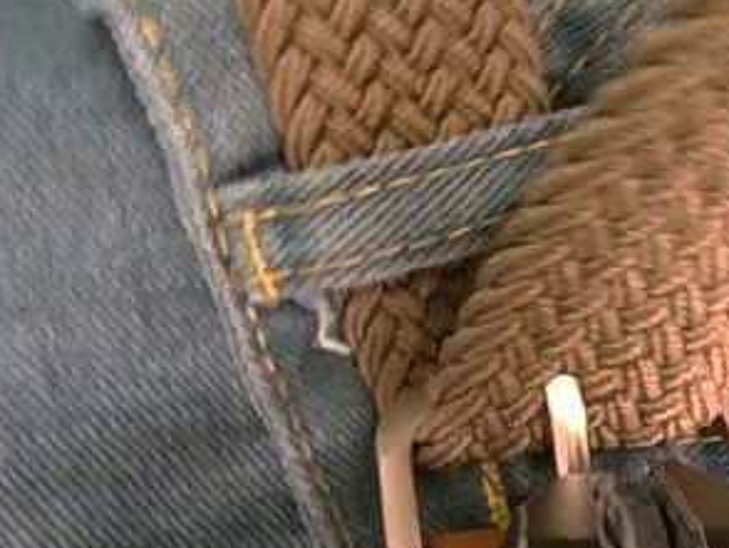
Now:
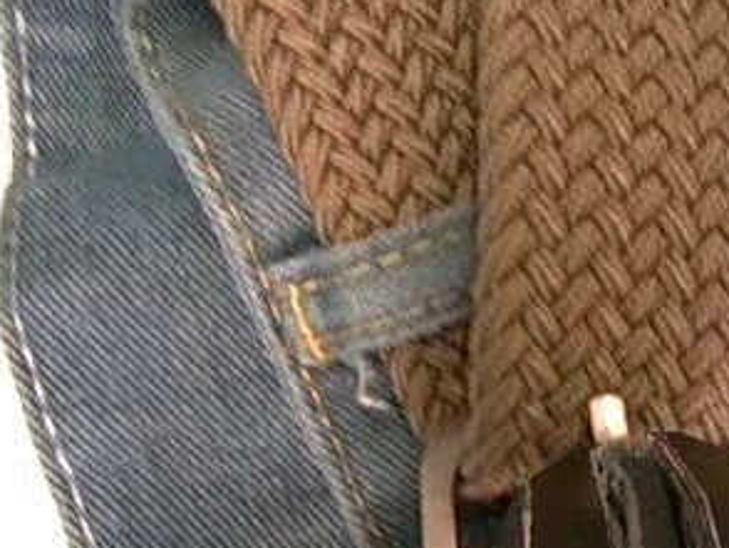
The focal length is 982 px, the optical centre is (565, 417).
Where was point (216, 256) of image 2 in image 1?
[150, 155]
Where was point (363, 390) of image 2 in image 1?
[323, 333]
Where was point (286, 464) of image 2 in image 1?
[212, 396]
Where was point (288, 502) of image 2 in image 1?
[213, 437]
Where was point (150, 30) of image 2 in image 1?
out of view
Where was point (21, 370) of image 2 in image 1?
out of view
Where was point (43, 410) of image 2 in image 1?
out of view
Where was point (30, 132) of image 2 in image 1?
out of view
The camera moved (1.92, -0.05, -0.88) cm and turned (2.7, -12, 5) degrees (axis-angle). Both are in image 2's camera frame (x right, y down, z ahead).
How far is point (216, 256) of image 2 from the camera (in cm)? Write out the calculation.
Same point in image 1: (150, 155)
Lens distortion: small
Corrected for the turn = (150, 155) rotated by (-2.7, 12, -5) degrees = (361, 245)
Parallax in x = 361 - 216 = 145 px
Pixels from centre = 361 - 565 = -204 px
Depth = (focal length · move right - pixels from centre · move ahead) / parallax = (982 · 1.92 - (-204) · (-0.88)) / 145 = (1885.44 - 179.52) / 145 = 1705.92 / 145 = 11.8 cm
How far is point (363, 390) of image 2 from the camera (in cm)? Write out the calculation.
Same point in image 1: (323, 333)
Lens distortion: small
Corrected for the turn = (323, 333) rotated by (-2.7, 12, -5) degrees = (529, 393)
Parallax in x = 529 - 363 = 166 px
Pixels from centre = 529 - 565 = -36 px
Depth = (focal length · move right - pixels from centre · move ahead) / parallax = (982 · 1.92 - (-36) · (-0.88)) / 166 = (1885.44 - 31.68) / 166 = 1853.76 / 166 = 11.2 cm
